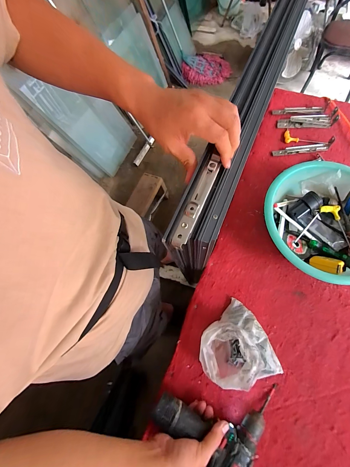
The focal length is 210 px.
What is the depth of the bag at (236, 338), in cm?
48.5
